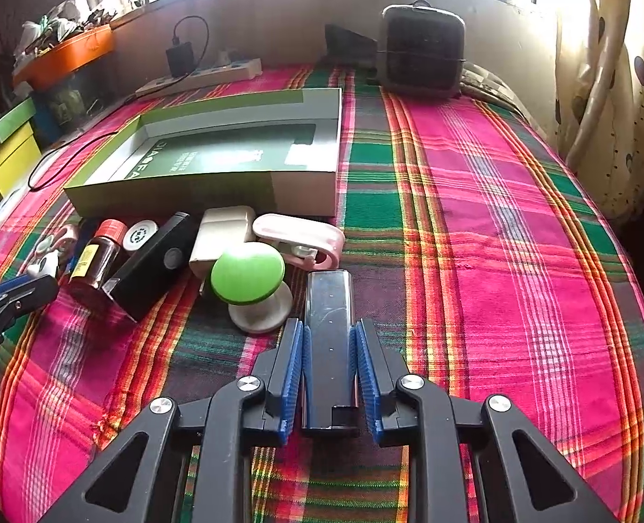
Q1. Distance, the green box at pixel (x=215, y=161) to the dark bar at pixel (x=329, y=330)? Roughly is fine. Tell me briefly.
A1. Estimated: 0.19 m.

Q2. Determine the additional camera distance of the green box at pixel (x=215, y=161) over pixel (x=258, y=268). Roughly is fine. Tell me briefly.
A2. It's 0.11 m farther away.

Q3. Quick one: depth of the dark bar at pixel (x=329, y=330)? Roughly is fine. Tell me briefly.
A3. Around 0.12 m.

